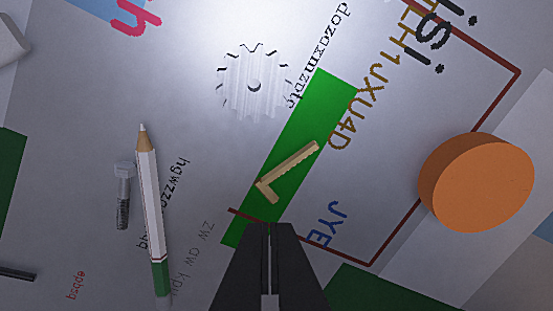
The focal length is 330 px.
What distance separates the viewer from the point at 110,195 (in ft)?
0.57

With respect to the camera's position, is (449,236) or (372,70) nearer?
(372,70)

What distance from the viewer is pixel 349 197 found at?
18.6 cm

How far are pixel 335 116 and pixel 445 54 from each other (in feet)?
0.19

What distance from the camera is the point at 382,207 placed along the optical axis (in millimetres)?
191

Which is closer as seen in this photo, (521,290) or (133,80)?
(133,80)

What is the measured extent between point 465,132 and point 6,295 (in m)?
0.28

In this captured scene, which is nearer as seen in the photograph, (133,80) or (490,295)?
(133,80)

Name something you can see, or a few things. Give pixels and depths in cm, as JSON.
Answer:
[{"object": "hex key", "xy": [282, 170], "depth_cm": 17.1}, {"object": "gear", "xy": [257, 95], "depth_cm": 15.1}, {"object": "cap", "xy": [476, 181], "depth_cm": 17.0}, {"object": "pencil", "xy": [153, 219], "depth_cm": 17.1}, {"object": "bolt", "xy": [124, 194], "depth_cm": 16.5}]

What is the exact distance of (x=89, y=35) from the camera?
14.3 centimetres

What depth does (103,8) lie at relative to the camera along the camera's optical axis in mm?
139

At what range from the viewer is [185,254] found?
0.630 feet

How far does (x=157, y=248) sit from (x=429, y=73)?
167 millimetres

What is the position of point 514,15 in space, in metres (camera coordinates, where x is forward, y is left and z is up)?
(0.156, -0.109, 0.064)

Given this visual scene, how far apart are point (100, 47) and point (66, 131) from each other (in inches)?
1.78

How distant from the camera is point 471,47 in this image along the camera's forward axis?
0.16 meters

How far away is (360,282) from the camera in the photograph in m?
0.21

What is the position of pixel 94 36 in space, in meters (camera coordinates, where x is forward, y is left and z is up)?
(0.143, 0.080, 0.052)
